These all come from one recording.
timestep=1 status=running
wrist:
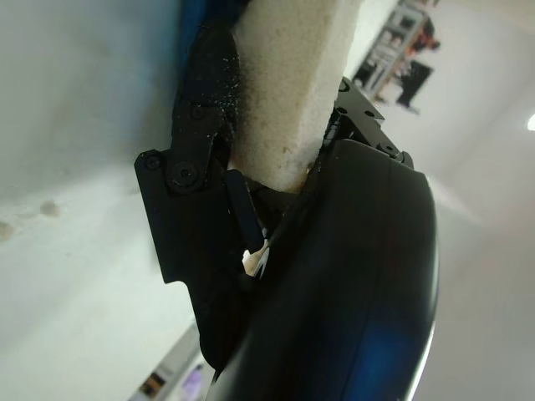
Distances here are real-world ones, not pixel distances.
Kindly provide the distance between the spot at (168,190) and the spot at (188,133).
about 19 millimetres
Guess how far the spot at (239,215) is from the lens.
about 79 millimetres
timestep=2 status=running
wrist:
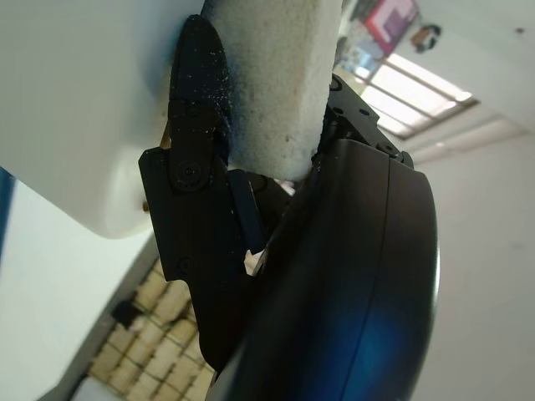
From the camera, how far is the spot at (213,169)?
about 78 millimetres
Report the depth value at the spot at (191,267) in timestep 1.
about 75 millimetres
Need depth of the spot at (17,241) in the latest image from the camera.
about 265 millimetres
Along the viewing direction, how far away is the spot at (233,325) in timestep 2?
about 72 millimetres
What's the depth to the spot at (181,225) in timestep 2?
about 76 millimetres
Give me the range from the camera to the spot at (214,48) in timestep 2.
about 83 millimetres
